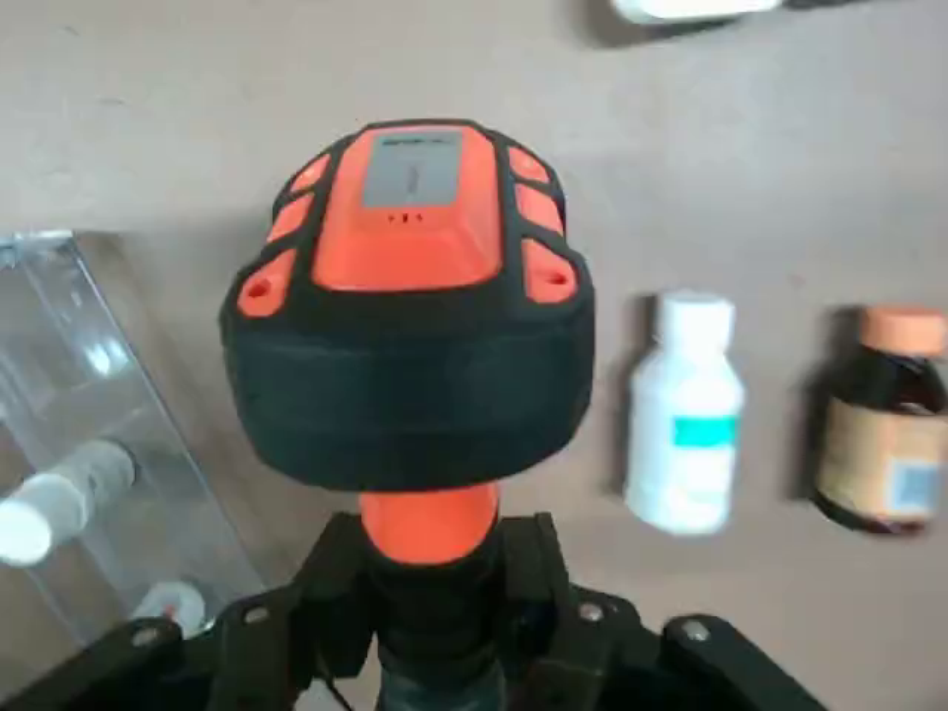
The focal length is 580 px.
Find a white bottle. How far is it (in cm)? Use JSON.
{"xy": [680, 415], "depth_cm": 23.6}
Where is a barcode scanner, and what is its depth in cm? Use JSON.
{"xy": [409, 295], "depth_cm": 8.0}
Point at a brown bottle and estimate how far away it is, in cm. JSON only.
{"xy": [883, 421], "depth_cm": 24.2}
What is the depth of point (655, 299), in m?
0.262
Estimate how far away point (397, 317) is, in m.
0.076
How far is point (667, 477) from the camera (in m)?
0.245
